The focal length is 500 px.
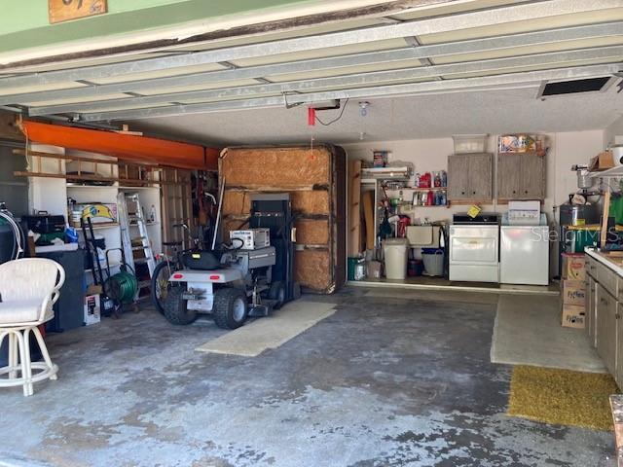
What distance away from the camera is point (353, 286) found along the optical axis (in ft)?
27.9

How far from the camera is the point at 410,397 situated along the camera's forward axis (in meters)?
3.62

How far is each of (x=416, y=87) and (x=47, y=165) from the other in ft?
14.3

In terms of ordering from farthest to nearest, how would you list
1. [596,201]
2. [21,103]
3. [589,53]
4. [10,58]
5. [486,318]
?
[596,201] > [486,318] > [21,103] > [589,53] > [10,58]

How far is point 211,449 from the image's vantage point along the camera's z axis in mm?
2871

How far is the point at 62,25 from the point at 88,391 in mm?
2699

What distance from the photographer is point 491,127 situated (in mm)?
7504

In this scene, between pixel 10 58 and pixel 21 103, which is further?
pixel 21 103

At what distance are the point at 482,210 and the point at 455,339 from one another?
4.26m

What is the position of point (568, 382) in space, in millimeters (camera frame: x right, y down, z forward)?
(1986, 1153, 3830)

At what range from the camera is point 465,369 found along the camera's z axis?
13.8ft

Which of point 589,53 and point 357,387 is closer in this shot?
point 589,53

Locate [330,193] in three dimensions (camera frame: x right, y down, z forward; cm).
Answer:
(30, -63, 777)

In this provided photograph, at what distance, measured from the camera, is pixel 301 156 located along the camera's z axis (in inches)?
311

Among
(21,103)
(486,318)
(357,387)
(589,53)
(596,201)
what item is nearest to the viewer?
(589,53)

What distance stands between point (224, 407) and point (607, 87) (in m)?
4.49

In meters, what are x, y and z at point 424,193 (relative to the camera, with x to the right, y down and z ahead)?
(2.07, -0.74, 9.07)

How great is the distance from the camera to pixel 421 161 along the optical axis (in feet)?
29.6

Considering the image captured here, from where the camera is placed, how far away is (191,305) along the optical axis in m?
5.84

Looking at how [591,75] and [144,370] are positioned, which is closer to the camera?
[591,75]

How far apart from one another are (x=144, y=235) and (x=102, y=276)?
3.41 feet

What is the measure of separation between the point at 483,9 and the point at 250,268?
4503 mm

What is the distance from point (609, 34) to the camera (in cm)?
269
